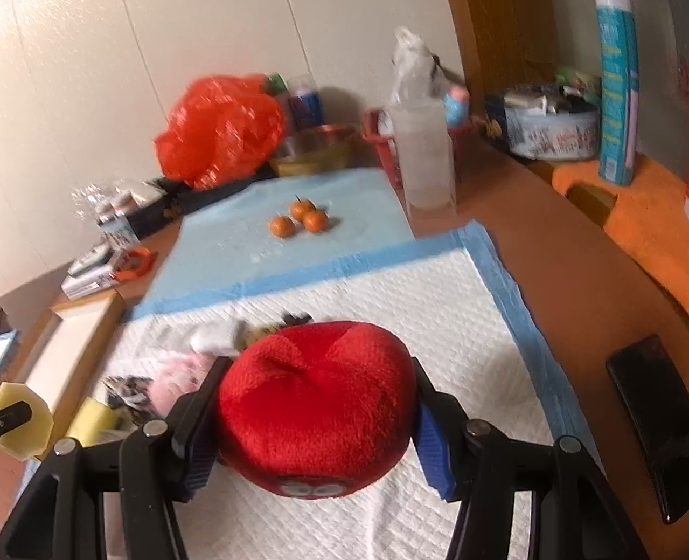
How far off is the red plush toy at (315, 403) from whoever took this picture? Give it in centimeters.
around 8.2cm
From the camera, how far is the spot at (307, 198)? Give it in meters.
around 0.557m
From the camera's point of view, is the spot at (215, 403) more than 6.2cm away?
yes
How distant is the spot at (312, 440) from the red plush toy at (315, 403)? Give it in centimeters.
around 1.0cm
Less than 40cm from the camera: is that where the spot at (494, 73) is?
no
